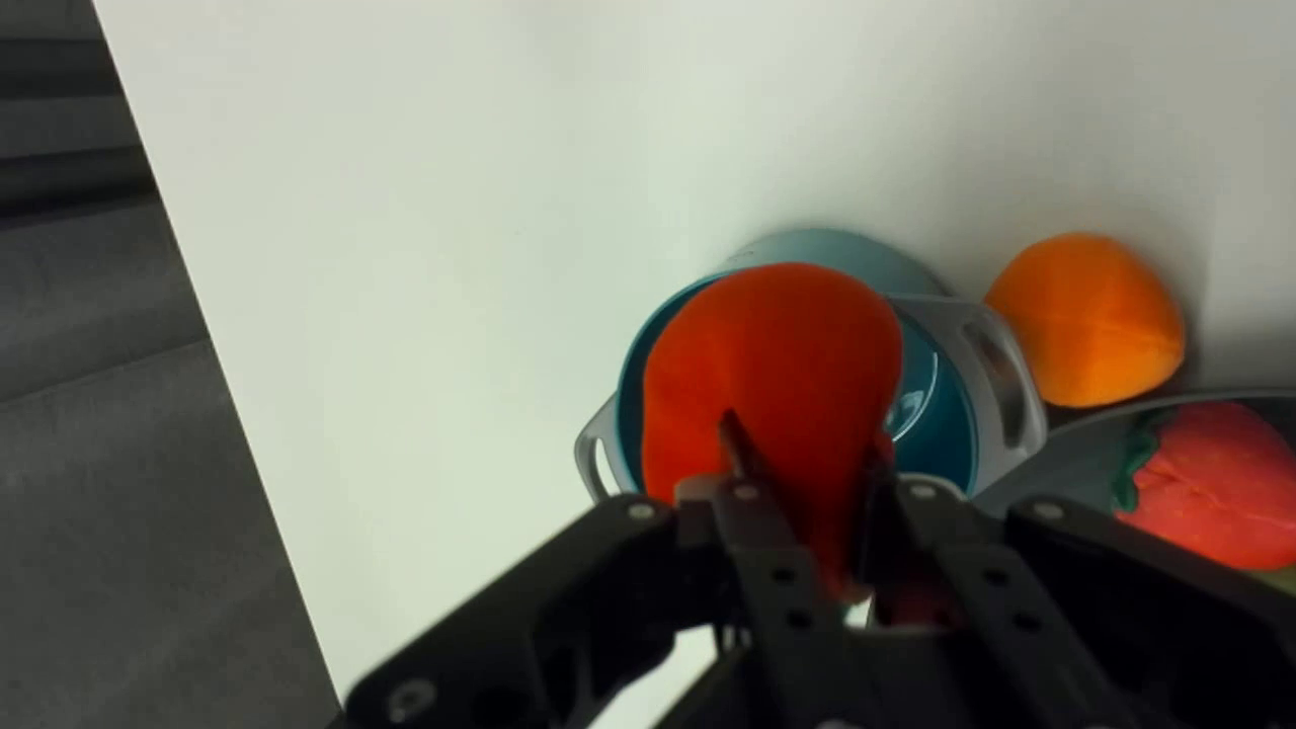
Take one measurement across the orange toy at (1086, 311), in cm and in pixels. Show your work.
True size ~ 5.5 cm
Edge pixels: (1044, 240), (1135, 394)
Size in pixels = sqrt((1135 - 1044)**2 + (394 - 240)**2) = 179 px
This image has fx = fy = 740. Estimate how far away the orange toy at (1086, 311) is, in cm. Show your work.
Depth = focal length * true size / size in pixels = 740 * 5.5 / 179 = 22.7 cm
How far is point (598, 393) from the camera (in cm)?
35.0
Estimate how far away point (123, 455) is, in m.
0.852
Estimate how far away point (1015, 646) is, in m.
0.084
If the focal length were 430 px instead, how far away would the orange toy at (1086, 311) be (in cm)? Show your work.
Depth = focal length * true size / size in pixels = 430 * 5.5 / 179 = 13.2 cm
